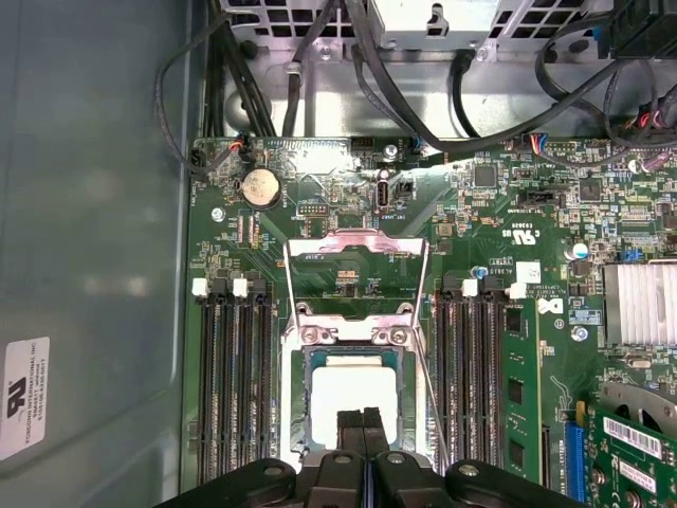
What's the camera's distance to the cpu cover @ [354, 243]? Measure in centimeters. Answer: It's about 22.0 centimeters away.
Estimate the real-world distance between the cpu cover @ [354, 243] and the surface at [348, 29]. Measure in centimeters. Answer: It's about 12.4 centimeters.
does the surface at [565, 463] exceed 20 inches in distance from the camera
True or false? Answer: False
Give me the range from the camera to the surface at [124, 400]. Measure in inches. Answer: Around 6.6 inches.
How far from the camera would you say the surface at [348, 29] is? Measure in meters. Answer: Close to 0.237 meters.
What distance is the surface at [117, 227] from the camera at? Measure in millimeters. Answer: The depth is 163 millimeters.
